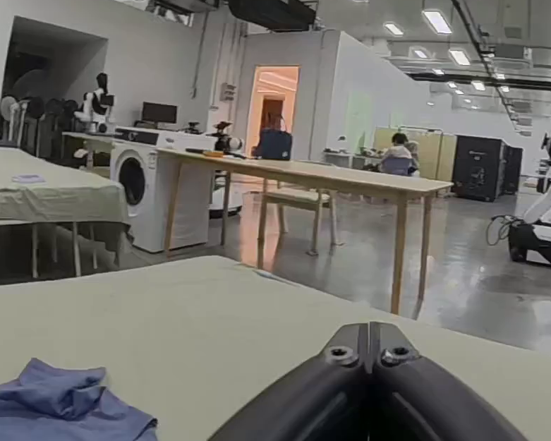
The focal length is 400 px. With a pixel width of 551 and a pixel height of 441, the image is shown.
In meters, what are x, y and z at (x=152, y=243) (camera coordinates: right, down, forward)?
(-0.855, 0.174, 2.741)

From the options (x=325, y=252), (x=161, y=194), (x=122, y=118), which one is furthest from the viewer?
(x=122, y=118)

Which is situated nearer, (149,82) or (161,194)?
(161,194)

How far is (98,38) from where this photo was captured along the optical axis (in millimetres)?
6453

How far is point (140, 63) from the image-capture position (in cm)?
707.3

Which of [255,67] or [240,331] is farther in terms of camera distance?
[255,67]

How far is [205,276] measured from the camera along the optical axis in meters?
1.231

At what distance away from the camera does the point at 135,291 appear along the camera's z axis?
1.044 metres

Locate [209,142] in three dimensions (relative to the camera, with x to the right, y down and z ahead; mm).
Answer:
(-492, -559, 2902)

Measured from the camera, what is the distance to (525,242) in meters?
3.047

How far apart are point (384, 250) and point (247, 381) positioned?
315.0 centimetres

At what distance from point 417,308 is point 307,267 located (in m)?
0.971

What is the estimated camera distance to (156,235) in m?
2.749

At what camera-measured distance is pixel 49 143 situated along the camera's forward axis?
6.506 metres

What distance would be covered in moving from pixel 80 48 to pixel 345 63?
5254 mm

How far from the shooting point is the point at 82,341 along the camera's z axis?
74.4 centimetres

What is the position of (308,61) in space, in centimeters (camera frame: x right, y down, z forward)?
(55.9, -300.1, 718.6)

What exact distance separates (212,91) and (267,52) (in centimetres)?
138.3

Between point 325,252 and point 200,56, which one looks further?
point 200,56

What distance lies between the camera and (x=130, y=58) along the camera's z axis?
6.899 meters

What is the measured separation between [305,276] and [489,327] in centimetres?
127.2

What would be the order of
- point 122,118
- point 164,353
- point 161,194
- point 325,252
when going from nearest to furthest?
point 164,353, point 161,194, point 325,252, point 122,118

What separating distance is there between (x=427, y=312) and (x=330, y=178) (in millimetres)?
1018
